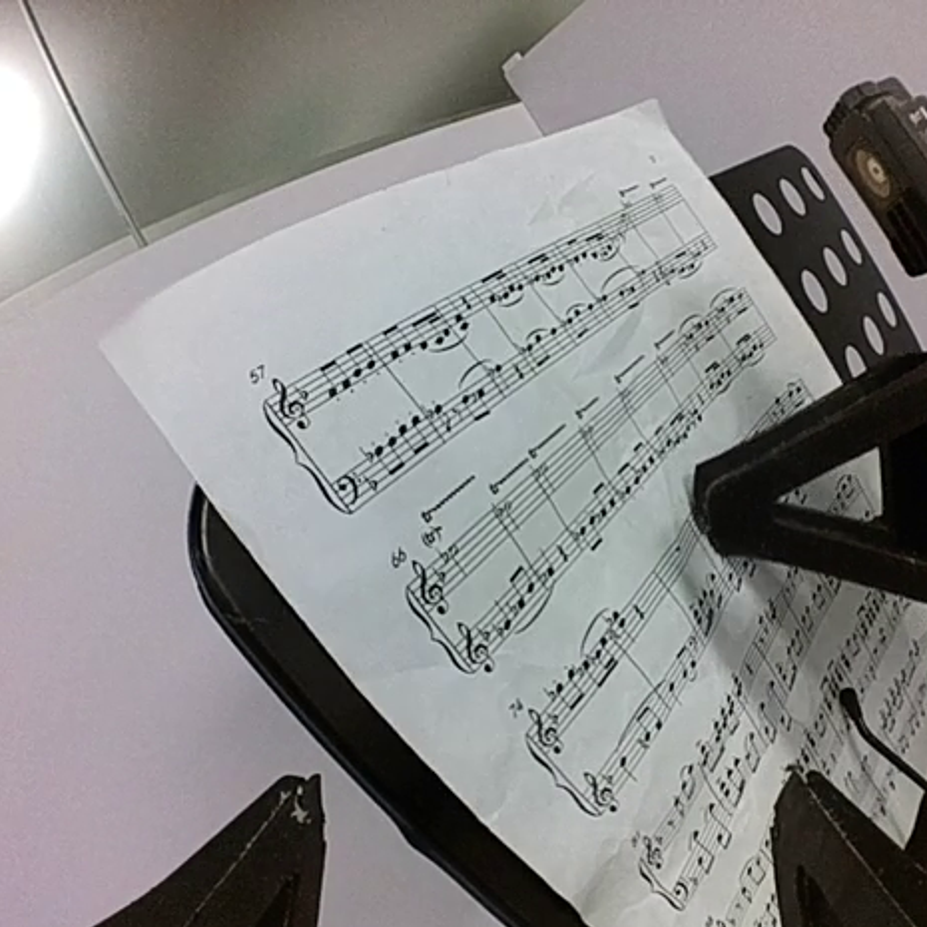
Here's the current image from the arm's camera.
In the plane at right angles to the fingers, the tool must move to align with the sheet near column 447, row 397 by 23mm left and 37mm up.
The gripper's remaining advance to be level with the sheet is 80mm.
